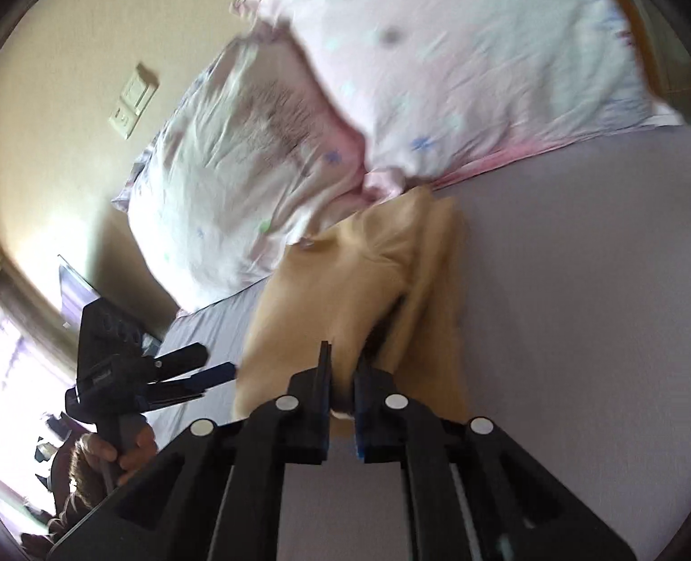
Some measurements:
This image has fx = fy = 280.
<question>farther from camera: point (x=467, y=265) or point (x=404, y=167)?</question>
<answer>point (x=404, y=167)</answer>
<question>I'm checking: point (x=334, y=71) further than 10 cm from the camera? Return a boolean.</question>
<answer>true</answer>
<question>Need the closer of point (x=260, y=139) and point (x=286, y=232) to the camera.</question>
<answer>point (x=260, y=139)</answer>
